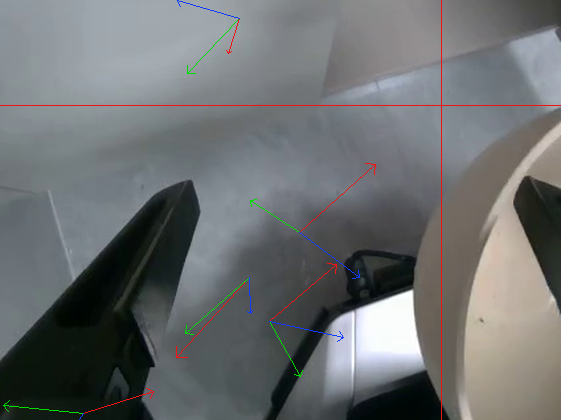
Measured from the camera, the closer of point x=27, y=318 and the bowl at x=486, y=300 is the bowl at x=486, y=300.
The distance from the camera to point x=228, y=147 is 28in.
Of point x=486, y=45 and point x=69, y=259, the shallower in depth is point x=486, y=45.
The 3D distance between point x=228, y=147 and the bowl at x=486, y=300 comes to 22in.
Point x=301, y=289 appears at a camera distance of 27in.
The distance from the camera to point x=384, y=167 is 27in.
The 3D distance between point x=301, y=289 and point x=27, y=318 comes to 14in.
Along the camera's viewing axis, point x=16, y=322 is 21in out.
